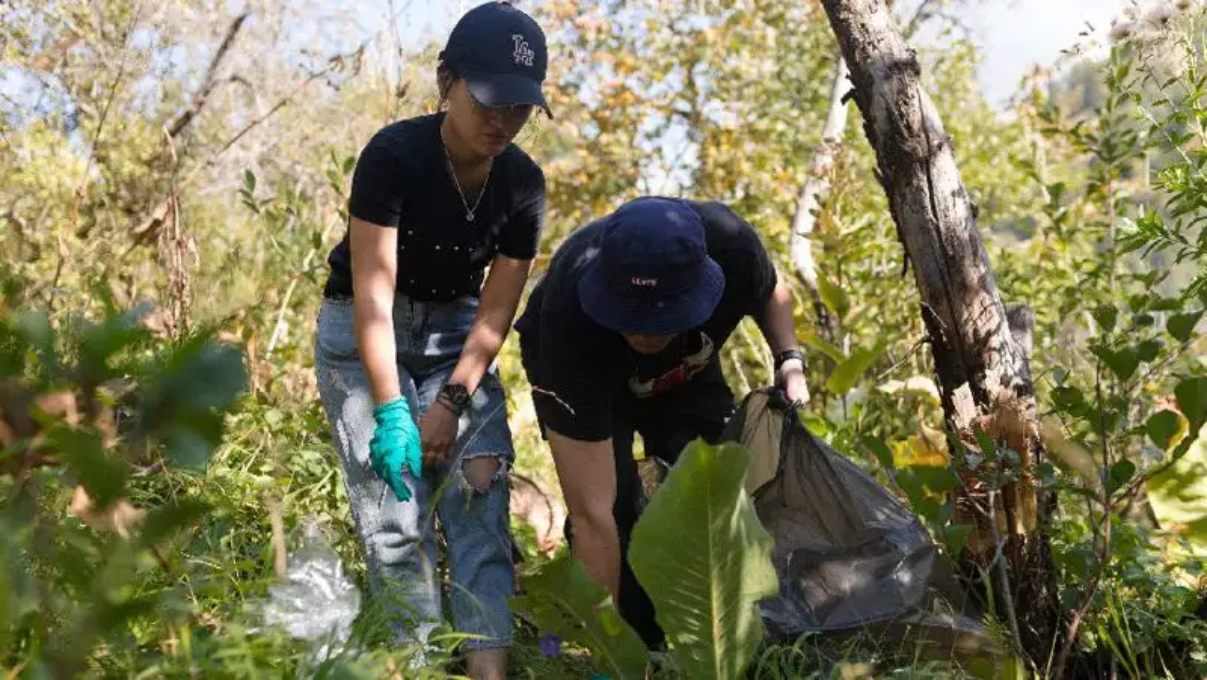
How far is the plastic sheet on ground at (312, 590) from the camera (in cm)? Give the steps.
Endpoints: (322, 533), (266, 626)
Real size ≈ 19.9 cm
Apparent size = √((322 - 266)² + (626 - 533)²) = 109 px
Focal length ≈ 1260 px
Depth = focal length × real size / apparent size = 1260 × 19.9 / 109 = 230.0 cm
